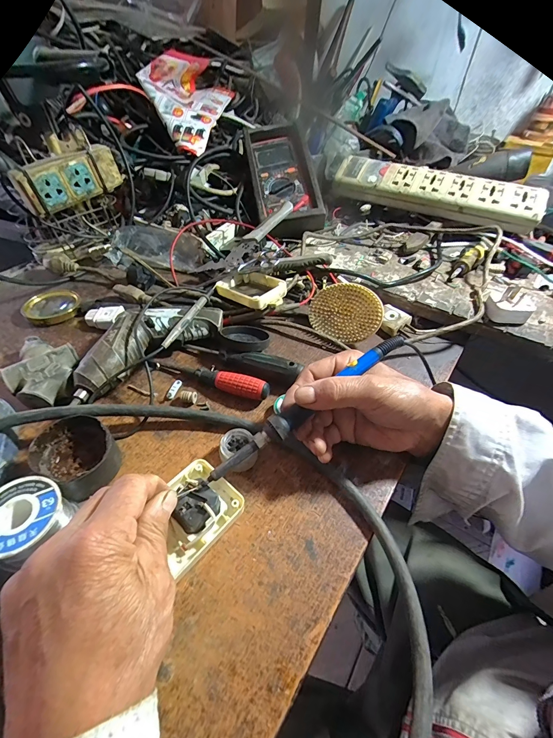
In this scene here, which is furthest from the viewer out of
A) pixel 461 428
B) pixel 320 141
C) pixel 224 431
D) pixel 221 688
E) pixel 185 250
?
pixel 320 141

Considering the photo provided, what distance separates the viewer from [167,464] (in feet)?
0.961

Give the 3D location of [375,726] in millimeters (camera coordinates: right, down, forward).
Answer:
(115, 416, 373)

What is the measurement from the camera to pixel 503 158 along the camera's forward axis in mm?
614

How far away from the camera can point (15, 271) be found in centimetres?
52.0

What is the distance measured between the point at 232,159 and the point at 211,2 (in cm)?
49.6

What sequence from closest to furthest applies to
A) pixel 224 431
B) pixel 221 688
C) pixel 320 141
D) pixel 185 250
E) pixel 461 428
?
pixel 221 688
pixel 461 428
pixel 224 431
pixel 185 250
pixel 320 141

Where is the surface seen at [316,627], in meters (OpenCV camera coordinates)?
(0.027, 0.176, 0.218)

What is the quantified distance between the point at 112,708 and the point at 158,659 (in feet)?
0.081

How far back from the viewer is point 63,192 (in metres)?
0.441

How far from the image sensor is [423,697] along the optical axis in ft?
0.630

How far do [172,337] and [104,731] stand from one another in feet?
0.927

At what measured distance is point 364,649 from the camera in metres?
0.790

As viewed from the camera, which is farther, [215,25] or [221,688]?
[215,25]

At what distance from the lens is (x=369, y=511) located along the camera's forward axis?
0.263m

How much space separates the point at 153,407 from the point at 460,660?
0.462 metres

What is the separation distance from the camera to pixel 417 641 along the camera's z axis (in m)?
0.211

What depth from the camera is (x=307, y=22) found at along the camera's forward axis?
2.031 feet

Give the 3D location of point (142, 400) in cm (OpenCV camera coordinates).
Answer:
(-14.3, 3.3, 34.0)

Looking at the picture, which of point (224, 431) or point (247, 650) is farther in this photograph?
point (224, 431)

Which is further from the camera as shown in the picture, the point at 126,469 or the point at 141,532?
the point at 126,469

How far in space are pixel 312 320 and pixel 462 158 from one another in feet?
2.133

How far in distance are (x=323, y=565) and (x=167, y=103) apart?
28.57 inches
